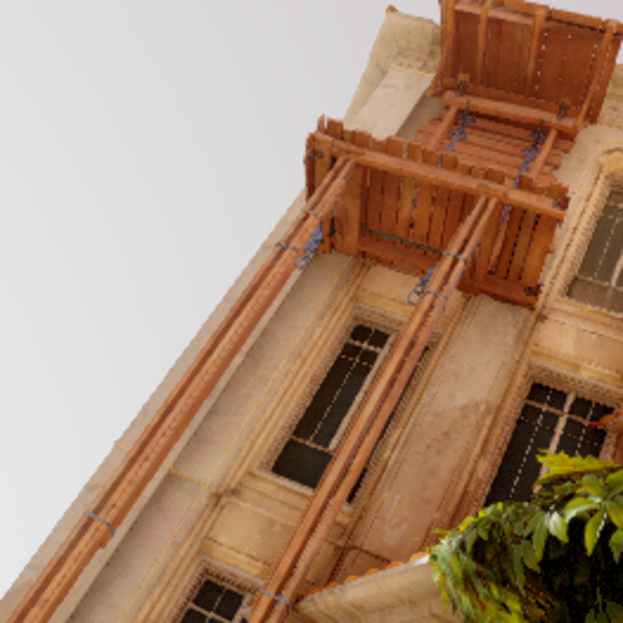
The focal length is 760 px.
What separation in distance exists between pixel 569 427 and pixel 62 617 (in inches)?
228

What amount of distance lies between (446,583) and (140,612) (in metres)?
3.77

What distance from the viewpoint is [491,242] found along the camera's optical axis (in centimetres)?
858

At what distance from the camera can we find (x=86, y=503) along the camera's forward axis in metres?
7.24

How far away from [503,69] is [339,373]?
207 inches

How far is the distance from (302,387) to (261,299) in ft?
5.92

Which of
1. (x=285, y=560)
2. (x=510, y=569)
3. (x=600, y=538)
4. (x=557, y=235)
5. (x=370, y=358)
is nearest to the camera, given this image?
(x=600, y=538)

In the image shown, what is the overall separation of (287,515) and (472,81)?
7.42 metres

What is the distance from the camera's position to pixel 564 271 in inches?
390

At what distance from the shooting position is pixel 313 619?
5.24 metres

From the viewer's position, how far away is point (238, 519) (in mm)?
7408

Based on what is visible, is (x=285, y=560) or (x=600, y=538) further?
(x=285, y=560)

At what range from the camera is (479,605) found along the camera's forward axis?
137 inches

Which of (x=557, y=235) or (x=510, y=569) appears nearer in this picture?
(x=510, y=569)

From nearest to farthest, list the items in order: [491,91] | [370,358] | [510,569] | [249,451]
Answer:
1. [510,569]
2. [249,451]
3. [370,358]
4. [491,91]

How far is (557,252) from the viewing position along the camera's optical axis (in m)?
10.00

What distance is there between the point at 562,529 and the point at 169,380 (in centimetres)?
595

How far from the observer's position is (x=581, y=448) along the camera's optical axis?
329 inches

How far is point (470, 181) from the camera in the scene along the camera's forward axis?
833 centimetres

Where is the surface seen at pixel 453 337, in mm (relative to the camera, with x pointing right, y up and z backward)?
(1662, -363, -9056)

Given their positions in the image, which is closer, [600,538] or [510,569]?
[600,538]

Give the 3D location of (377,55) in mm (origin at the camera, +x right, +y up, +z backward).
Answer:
(1040, 3885, -13217)

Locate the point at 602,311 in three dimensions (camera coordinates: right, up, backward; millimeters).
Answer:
(3568, -71, -9571)
